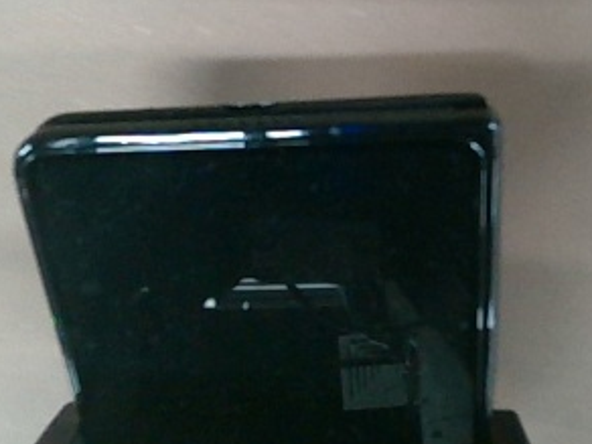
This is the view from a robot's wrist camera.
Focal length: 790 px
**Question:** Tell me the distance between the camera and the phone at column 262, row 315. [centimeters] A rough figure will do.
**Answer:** 13

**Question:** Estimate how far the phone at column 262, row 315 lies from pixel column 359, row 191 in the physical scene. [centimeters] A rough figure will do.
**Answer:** 3

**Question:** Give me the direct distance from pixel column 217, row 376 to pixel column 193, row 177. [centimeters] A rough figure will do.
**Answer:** 4

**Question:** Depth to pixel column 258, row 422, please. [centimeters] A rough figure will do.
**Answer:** 14

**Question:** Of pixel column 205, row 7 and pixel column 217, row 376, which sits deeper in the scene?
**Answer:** pixel column 205, row 7

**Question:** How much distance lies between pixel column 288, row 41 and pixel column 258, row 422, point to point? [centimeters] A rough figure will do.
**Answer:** 7

